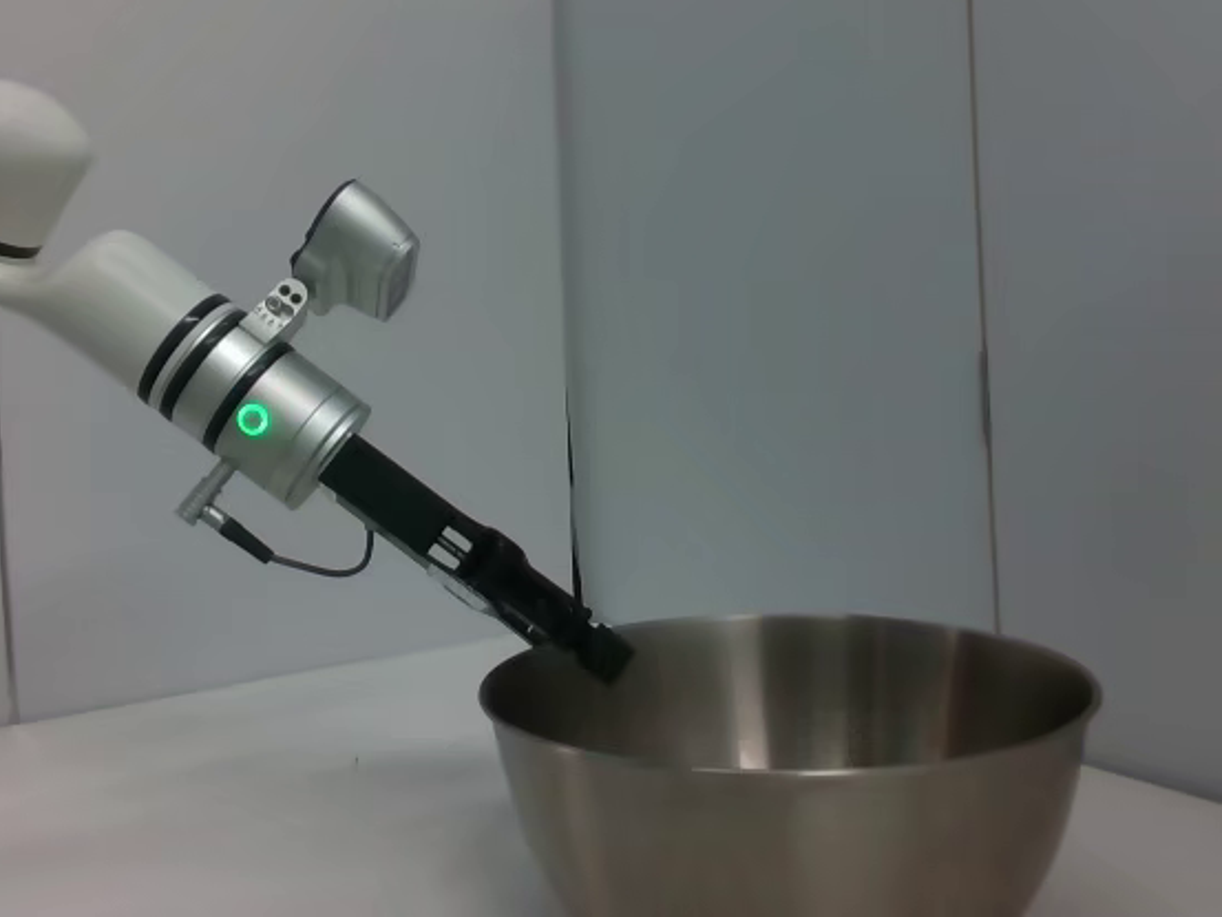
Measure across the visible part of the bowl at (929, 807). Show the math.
Real size ≈ 18.1 cm
Opposite edges: (504, 766), (1079, 766)
Size in pixels = 1079 - 504 = 575 px
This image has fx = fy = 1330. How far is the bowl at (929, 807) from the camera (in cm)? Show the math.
Depth = focal length · real size / size in pixels = 1330 · 18.1 / 575 = 41.9 cm
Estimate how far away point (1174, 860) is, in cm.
53.6
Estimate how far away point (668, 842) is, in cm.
40.2
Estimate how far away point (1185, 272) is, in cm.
58.8
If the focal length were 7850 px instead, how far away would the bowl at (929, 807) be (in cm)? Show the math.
Depth = focal length · real size / size in pixels = 7850 · 18.1 / 575 = 247.1 cm
